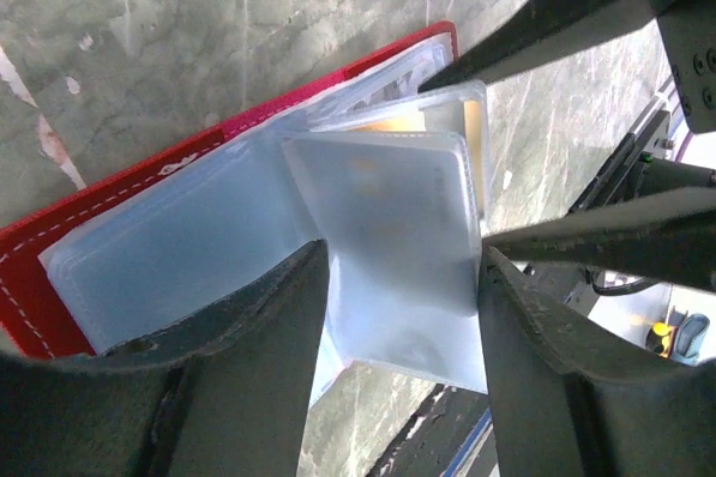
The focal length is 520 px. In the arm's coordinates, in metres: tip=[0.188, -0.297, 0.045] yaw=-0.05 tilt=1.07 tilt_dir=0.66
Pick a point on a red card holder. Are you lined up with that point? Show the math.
Red card holder: pixel (2, 267)
Spot straight below the gripper: (402, 253)
Error right in the picture ~ -0.083 m
Error up in the picture ~ 0.016 m, after correcting for the viewing angle (in raw pixels, the point is below the landing spot)
Picture right, in the arm's axes = (cos(yaw), sin(yaw)) = (cos(-0.05), sin(-0.05)) = (0.999, -0.050)
Picture up, in the arm's axes = (-sin(yaw), cos(yaw)) = (0.050, 0.999)
Move = error right * picture right + error up * picture up = -0.083 * (0.999, -0.050) + 0.016 * (0.050, 0.999) = (-0.082, 0.020) m
New position = tip + move = (0.188, -0.297) + (-0.082, 0.020) = (0.106, -0.277) m
Length of the move = sqrt((-0.082)**2 + 0.020**2) = 0.084 m
Lined up (within 0.02 m)? 0.084 >= 0.02, so no
